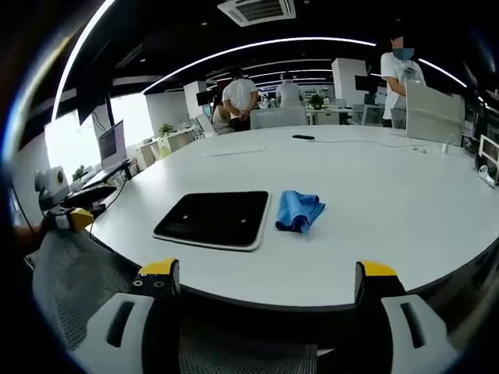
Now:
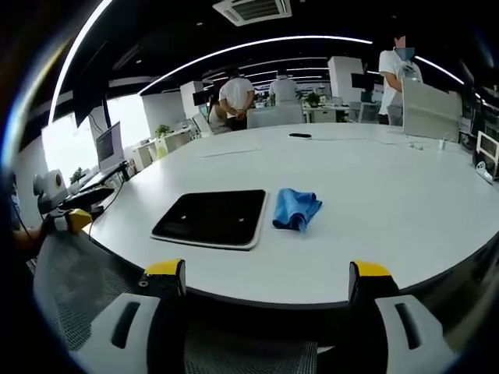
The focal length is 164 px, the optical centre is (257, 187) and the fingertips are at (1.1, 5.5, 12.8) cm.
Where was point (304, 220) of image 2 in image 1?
[307, 222]
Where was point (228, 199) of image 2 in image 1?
[232, 200]
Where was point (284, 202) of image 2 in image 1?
[287, 204]
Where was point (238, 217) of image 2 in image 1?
[241, 218]
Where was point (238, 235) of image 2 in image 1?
[240, 236]
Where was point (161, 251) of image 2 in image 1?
[163, 250]
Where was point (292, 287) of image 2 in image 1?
[296, 288]
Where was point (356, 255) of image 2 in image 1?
[361, 256]
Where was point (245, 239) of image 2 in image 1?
[248, 240]
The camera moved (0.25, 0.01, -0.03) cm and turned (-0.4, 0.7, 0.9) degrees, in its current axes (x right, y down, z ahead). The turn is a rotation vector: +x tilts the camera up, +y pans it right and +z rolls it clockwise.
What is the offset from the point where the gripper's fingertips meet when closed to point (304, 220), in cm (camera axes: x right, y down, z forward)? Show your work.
Same point in image 1: (307, 222)
Lens distortion: small
With the camera's turn undone = (307, 222) rotated by (0.4, -0.7, -0.9) degrees = (305, 220)
Parallax in x = 305 - 304 = 1 px, too small to triangulate
Depth by eye ≈ 22.9 cm
Right of the camera ≈ 6.8 cm
Down from the camera ≈ 4.8 cm
Offset = (right, down, depth) - fingertips = (6.8, 4.8, 22.9) - (1.1, 5.5, 12.8) = (5.7, -0.7, 10.1) cm
Between the fingers? no
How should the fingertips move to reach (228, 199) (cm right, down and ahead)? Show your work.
Same point in image 1: (232, 200)
Lens distortion: small
With the camera's turn undone = (232, 200) rotated by (0.4, -0.7, -0.9) degrees = (230, 199)
Parallax in x = 230 - 228 = 2 px, too small to triangulate
Depth by eye ≈ 35.1 cm
Right of the camera ≈ -6.3 cm
Down from the camera ≈ 2.7 cm
Offset = (right, down, depth) - fingertips = (-6.3, 2.7, 35.1) - (1.1, 5.5, 12.8) = (-7.4, -2.8, 22.3) cm
Between the fingers? no
